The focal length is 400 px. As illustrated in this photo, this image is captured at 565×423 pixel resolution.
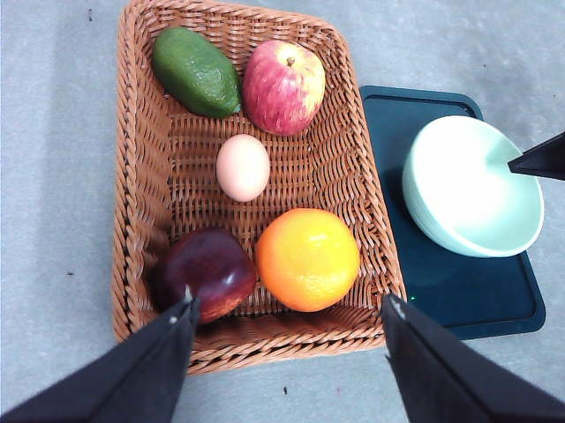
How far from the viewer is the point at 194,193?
1.101ft

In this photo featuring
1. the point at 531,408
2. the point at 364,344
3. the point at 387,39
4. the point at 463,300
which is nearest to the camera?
the point at 531,408

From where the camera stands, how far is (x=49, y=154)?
1.067 feet

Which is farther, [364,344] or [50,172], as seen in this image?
[50,172]

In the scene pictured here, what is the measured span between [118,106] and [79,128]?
0.076 meters

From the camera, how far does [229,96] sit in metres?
0.337

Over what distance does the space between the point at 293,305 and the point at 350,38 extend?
336 millimetres

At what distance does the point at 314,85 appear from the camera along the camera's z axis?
1.077 feet

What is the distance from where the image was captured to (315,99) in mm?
335

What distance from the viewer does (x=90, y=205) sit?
31.9 cm

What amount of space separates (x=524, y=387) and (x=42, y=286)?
309 millimetres

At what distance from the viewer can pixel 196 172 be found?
1.125ft

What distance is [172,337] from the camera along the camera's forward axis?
0.336 ft

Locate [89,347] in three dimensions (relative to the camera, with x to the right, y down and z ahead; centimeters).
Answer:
(-14.3, 9.6, 28.2)

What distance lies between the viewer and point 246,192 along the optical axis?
314 mm

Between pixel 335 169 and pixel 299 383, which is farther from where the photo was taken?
pixel 335 169

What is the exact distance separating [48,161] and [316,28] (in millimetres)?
260

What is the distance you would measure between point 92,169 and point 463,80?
0.431m

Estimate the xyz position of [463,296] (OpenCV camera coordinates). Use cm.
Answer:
(16.0, 8.1, 38.2)

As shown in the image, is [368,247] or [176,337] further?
[368,247]

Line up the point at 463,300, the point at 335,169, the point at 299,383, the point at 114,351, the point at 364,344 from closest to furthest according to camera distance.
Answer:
the point at 114,351, the point at 364,344, the point at 299,383, the point at 335,169, the point at 463,300

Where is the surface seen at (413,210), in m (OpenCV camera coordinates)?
(0.105, -0.001, 0.352)

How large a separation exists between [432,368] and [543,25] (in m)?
0.686
